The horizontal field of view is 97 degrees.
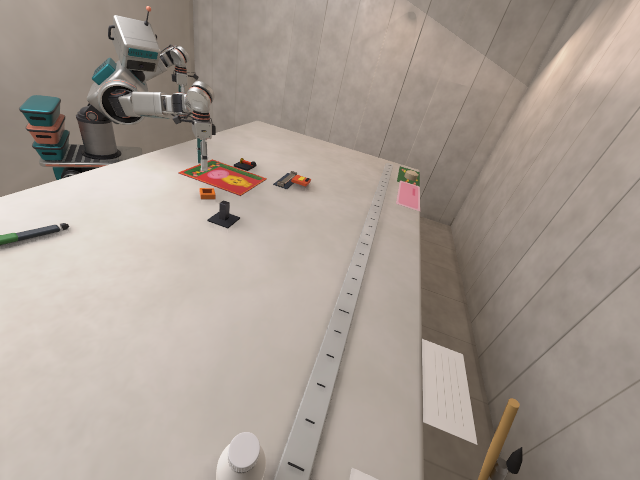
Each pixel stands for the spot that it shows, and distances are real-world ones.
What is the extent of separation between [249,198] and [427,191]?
245.7cm

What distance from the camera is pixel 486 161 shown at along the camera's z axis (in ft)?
9.412

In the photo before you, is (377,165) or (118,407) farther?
(377,165)

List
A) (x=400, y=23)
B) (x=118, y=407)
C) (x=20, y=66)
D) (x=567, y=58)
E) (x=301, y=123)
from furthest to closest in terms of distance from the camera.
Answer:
(x=301, y=123)
(x=400, y=23)
(x=567, y=58)
(x=20, y=66)
(x=118, y=407)

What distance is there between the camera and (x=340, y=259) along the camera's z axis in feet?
3.488

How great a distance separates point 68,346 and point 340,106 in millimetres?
3013

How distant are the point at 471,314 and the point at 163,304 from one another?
204.8 cm

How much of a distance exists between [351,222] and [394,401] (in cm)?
80.3

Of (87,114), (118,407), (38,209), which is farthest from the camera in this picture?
(87,114)

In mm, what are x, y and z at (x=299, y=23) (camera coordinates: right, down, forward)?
(-199, -2105, 2749)

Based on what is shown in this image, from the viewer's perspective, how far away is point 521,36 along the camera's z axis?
7.699ft

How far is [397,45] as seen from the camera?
102.90 inches

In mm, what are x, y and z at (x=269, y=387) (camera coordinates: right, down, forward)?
(-111, 325, 623)

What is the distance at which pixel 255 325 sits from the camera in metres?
0.746

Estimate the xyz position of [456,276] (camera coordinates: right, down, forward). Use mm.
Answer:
(1193, 319, 2472)

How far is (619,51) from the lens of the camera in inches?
58.29

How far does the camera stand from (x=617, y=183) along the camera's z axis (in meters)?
1.203

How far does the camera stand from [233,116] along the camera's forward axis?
11.178ft

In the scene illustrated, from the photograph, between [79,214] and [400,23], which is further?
[400,23]

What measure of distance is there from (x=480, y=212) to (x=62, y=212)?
2831mm

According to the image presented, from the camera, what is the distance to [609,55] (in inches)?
60.99

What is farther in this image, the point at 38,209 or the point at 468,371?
the point at 468,371

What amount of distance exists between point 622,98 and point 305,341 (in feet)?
6.072
